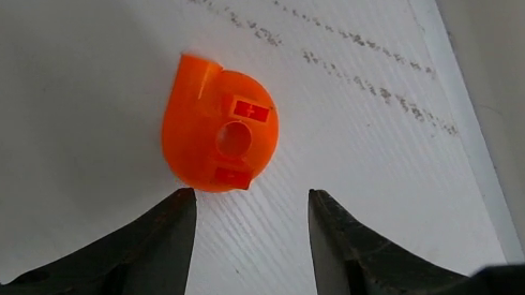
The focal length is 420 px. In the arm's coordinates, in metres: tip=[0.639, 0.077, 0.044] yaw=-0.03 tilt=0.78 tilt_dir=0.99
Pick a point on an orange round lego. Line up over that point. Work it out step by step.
Orange round lego: pixel (221, 123)
Where the gripper would land: (243, 193)
Offset right in the picture: about -0.006 m
Offset up in the picture: about 0.026 m
Picture right, in the arm's axes = (cos(yaw), sin(yaw)) = (cos(-0.03), sin(-0.03)) = (1.000, -0.030)
Picture up, in the arm's axes = (-sin(yaw), cos(yaw)) = (0.030, 1.000)
Move = offset right * picture right + offset up * picture up = -0.006 * (1.000, -0.030) + 0.026 * (0.030, 1.000) = (-0.005, 0.026) m
Target = tip + move = (0.639, 0.077) + (-0.005, 0.026) = (0.634, 0.103) m
Distance to move = sqrt((-0.005)^2 + 0.026^2) = 0.026 m
Lined up already (within 0.02 m)? 0.026 >= 0.02, so no
